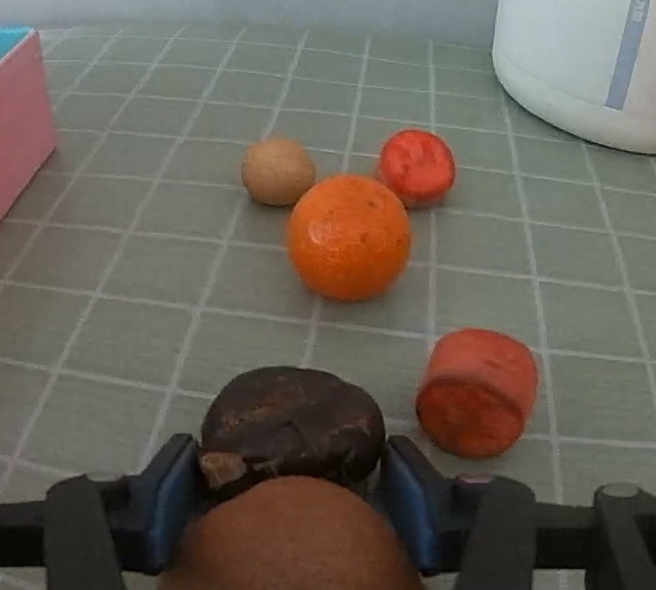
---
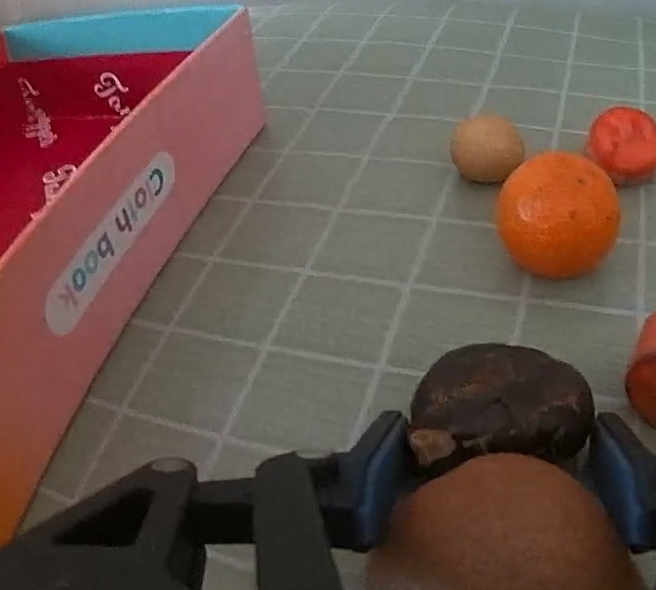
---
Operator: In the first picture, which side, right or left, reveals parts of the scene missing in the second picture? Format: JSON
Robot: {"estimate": "right"}
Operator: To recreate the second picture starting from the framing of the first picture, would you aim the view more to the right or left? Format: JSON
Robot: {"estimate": "left"}
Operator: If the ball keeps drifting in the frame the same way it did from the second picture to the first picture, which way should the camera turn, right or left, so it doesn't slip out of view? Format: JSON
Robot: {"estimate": "left"}
